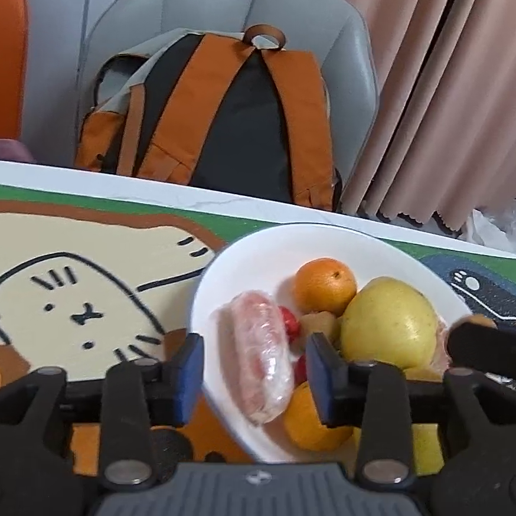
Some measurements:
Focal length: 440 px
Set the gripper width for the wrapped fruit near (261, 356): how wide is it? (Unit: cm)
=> around 2.9 cm
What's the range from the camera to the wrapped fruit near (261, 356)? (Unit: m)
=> around 0.219 m
